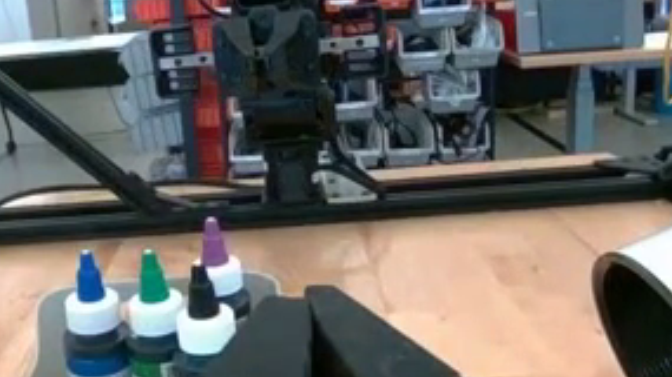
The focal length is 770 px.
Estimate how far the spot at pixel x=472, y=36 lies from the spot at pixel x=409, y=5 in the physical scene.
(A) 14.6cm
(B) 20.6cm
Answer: (B)
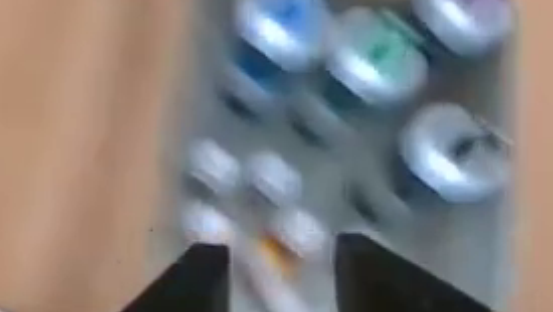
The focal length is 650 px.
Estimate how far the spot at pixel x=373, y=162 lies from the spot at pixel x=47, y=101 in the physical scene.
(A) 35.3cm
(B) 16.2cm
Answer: (B)
